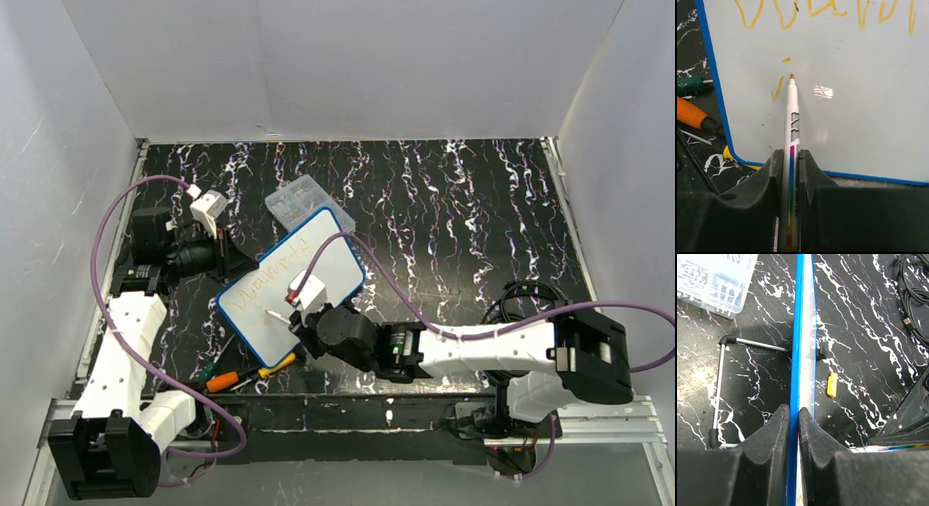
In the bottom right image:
Question: Camera distance of the small yellow cap seen at [832, 385]?
Options: 0.103 m | 0.053 m | 0.201 m | 0.392 m
Answer: 0.392 m

Question: Tell me which of the hex key seen at [718, 390] and the spot at [844, 457] sits nearer to the lens.
Options: the spot at [844, 457] | the hex key seen at [718, 390]
Answer: the spot at [844, 457]

Question: Tell me: the spot at [863, 408] or the spot at [778, 419], which is nearer the camera?
Options: the spot at [863, 408] | the spot at [778, 419]
Answer: the spot at [778, 419]

